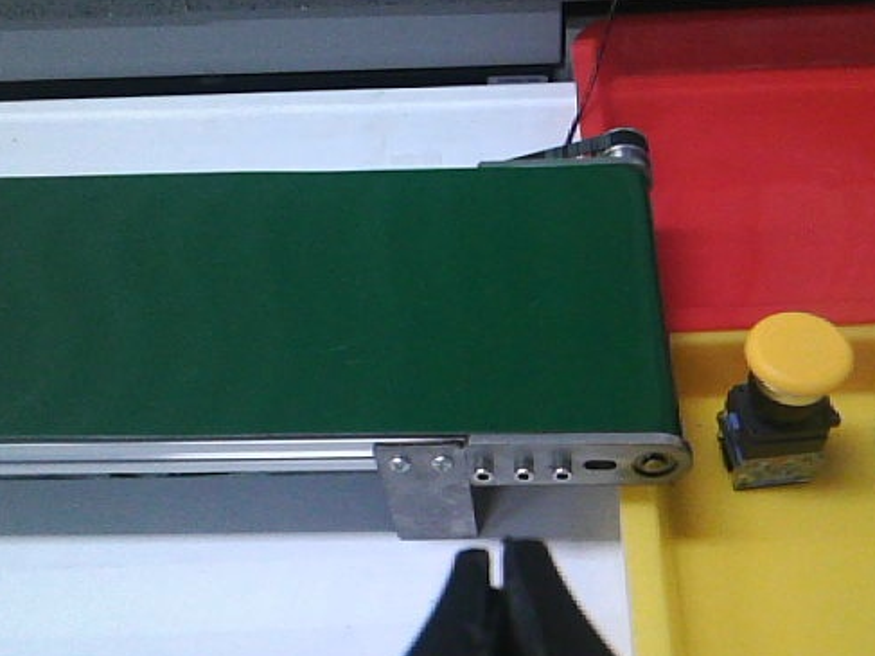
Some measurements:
**Question:** what is distance of the yellow tray at <856, 631> to the camera
Use a full sentence.
**Answer:** Looking through the camera, the yellow tray at <856, 631> is about 333 mm away.

**Question:** How far is the red tray at <865, 160> from me, looking through this camera? Tell me briefly.
**Answer:** The red tray at <865, 160> sits 503 mm from the camera.

**Question:** Determine the physical width of the yellow button at <796, 353>. Tell me briefly.
**Answer:** For the yellow button at <796, 353>, the width is 36 mm.

**Question:** Camera-to-yellow button at <796, 353> range? Use a full sentence.
**Answer:** In this image, the depth of the yellow button at <796, 353> is roughly 321 mm.

